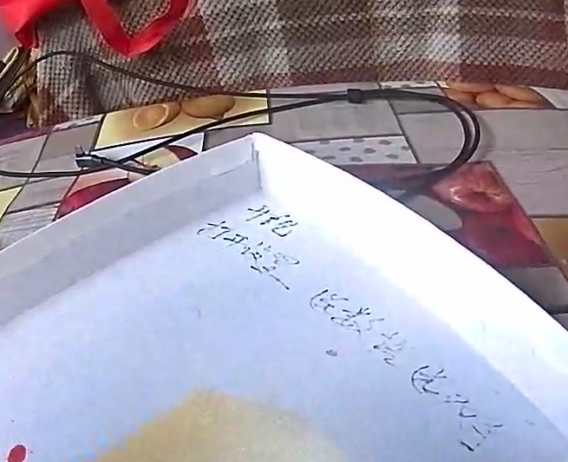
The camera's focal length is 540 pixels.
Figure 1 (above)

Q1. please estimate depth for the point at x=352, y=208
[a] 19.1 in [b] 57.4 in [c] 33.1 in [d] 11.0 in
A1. d

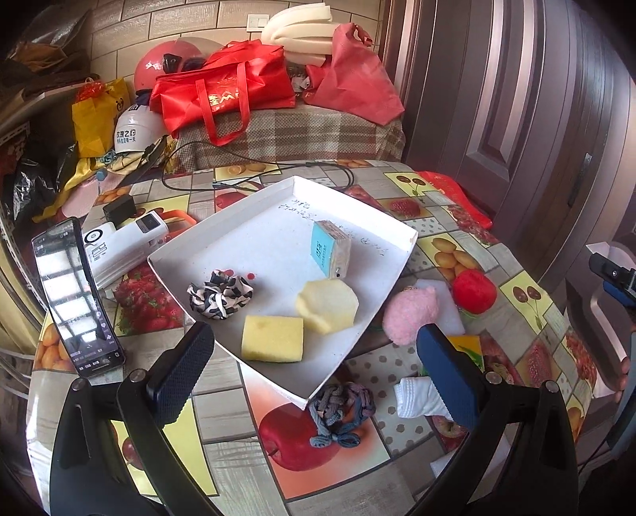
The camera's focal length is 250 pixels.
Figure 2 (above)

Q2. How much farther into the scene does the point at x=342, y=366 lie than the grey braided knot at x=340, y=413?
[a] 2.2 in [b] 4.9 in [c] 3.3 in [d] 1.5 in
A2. a

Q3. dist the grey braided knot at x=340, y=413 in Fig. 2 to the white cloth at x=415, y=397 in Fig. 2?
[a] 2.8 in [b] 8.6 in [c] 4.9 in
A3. a

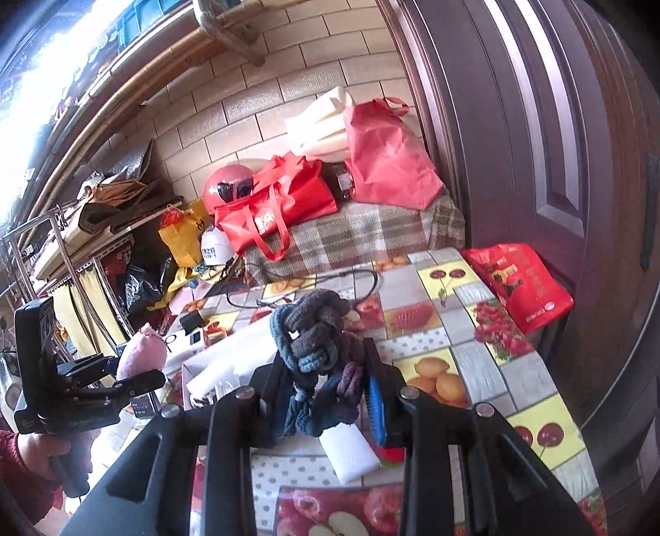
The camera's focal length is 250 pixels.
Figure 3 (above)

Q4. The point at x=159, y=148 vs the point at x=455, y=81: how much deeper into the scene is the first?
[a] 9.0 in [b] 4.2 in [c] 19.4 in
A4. c

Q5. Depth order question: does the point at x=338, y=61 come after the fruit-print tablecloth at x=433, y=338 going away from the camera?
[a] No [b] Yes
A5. b

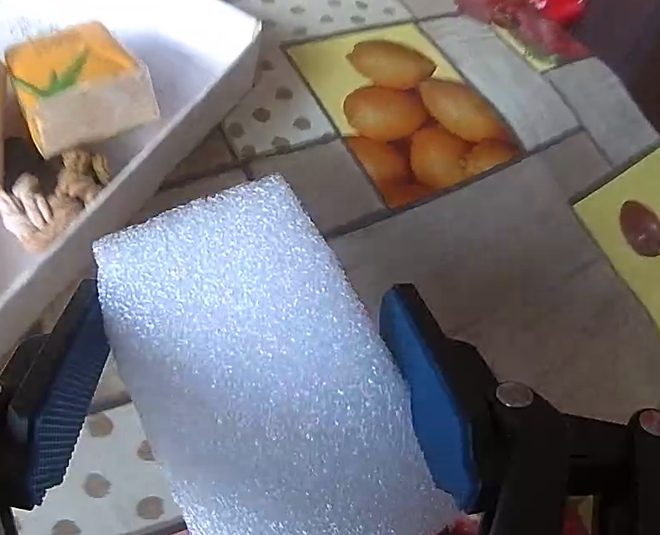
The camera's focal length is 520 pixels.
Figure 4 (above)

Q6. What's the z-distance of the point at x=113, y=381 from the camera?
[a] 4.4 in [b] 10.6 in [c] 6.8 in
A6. c

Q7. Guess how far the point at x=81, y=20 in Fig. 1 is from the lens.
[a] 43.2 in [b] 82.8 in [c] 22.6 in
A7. c

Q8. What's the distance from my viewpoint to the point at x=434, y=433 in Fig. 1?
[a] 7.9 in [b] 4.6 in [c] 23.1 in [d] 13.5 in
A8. a

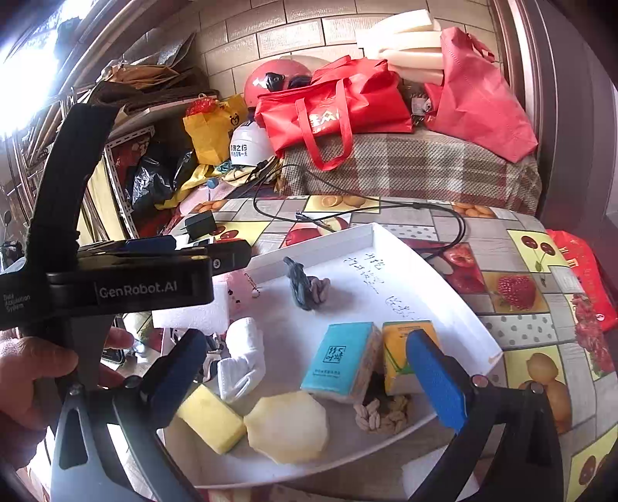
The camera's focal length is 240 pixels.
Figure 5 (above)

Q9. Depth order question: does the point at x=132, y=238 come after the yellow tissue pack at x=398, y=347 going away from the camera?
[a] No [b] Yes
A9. b

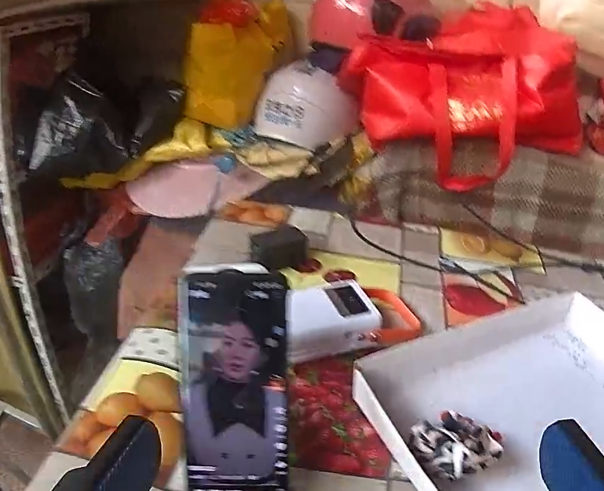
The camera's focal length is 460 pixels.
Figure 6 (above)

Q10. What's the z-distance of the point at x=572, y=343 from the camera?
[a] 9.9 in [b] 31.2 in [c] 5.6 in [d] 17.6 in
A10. d

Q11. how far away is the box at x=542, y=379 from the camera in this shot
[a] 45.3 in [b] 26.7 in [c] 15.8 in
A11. c

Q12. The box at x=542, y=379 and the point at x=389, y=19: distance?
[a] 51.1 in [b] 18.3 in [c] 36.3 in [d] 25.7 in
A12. d

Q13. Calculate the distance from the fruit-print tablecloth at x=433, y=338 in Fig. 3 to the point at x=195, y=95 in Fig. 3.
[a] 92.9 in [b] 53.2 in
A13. b

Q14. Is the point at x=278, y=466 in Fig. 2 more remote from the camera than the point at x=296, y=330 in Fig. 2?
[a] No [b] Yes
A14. a

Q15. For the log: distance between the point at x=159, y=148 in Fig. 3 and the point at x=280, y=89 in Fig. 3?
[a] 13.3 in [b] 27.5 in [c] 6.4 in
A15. b

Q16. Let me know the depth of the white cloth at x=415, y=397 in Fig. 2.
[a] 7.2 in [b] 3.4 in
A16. a

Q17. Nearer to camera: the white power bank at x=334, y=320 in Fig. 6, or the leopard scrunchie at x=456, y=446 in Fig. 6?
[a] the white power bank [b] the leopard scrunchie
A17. b

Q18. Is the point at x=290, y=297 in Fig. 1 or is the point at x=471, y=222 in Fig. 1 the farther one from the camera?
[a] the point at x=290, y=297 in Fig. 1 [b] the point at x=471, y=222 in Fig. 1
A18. b

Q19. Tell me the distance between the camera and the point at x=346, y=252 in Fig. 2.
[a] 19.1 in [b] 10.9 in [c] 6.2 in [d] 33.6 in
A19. b

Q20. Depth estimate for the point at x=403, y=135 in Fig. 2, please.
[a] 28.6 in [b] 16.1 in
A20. a

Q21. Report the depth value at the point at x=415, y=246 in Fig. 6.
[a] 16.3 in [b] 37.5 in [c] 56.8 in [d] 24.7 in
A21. d

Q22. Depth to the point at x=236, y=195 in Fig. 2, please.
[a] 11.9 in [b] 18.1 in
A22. b

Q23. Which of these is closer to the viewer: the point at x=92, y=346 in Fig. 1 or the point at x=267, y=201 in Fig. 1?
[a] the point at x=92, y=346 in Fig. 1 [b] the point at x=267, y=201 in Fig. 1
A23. a

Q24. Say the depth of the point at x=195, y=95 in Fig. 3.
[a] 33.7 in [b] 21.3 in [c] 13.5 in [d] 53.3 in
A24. a

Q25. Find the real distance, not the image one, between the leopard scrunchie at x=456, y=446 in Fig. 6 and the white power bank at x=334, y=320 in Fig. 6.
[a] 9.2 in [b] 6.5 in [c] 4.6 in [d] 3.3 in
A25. b

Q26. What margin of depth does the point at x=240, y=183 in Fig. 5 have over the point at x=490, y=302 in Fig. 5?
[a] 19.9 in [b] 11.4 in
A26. a

